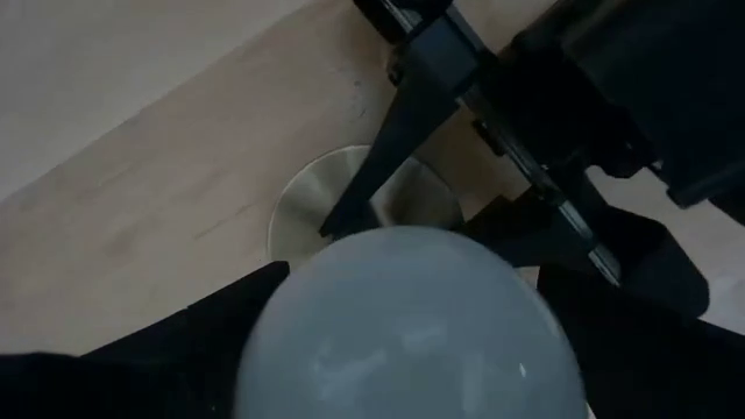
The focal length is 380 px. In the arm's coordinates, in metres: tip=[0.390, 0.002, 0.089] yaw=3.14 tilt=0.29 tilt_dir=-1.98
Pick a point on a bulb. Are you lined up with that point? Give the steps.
Bulb: at (409, 331)
Spot straight below the gripper: (411, 275)
Gap right in the image ≈ -0.009 m
Gap up in the image ≈ 0.001 m
Image right, in the arm's axes = (cos(yaw), sin(yaw)) = (cos(3.14), sin(3.14)) = (-1.000, 0.002)
Image up, in the arm's axes = (-sin(yaw), cos(yaw)) = (-0.002, -1.000)
Move = gap right * image right + gap up * image up = -0.009 * (-1.000, 0.002) + 0.001 * (-0.002, -1.000) = (0.009, -0.001) m
Target = tip + move = (0.390, 0.002) + (0.009, -0.001) = (0.399, 0.001) m
Distance to move = sqrt(0.009^2 + (-0.001)^2) = 0.009 m
Lined up (within 0.02 m)? 0.009 < 0.02, so yes
